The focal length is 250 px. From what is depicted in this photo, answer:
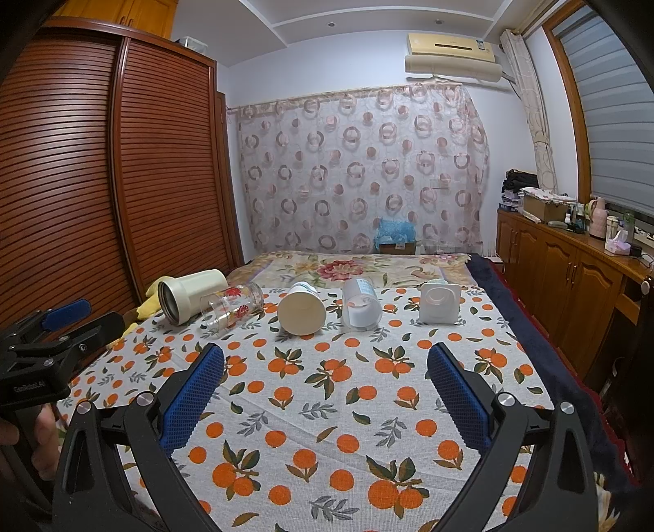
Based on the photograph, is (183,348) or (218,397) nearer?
(218,397)

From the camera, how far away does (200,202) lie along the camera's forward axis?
4.024ft

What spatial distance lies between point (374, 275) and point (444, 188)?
1244mm

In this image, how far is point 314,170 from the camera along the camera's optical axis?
2.135 meters

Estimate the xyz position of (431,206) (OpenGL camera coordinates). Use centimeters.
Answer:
(92.0, 60.5, -199.8)

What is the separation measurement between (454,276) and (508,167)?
1.453 metres

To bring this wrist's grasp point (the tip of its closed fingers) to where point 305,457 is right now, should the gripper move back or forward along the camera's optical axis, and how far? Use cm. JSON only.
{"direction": "forward", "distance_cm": 5.4}

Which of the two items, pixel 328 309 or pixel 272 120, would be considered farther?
pixel 272 120

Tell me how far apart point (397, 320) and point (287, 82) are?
97.70 inches

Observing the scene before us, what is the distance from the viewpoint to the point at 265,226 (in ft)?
7.949

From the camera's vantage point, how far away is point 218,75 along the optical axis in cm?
182.3

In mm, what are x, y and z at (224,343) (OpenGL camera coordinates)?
(-161, -106, -367)

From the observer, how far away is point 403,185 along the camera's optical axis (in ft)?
6.619

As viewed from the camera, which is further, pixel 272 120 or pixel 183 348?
pixel 272 120

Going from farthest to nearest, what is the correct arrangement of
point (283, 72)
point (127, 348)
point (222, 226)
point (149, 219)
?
point (283, 72), point (222, 226), point (149, 219), point (127, 348)

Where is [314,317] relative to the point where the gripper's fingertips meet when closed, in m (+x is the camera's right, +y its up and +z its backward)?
(-0.018, -0.024, -0.239)

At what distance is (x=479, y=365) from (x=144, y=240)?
3.822 ft

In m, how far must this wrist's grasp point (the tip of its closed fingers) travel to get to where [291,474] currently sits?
0.143

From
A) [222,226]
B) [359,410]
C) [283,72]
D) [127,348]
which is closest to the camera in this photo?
[359,410]

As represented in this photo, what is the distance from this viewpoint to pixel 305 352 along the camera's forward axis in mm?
336

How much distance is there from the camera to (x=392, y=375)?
0.906 feet

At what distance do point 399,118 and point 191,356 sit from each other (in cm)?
224.1

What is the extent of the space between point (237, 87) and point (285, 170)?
1146 mm

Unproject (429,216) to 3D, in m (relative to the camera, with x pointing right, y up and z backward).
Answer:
(0.905, 0.520, -2.036)

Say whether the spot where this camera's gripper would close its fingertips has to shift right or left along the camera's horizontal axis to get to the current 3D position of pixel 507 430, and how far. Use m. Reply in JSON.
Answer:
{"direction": "right", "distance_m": 0.051}

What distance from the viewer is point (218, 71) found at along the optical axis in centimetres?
180.5

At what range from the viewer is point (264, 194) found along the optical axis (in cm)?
230.6
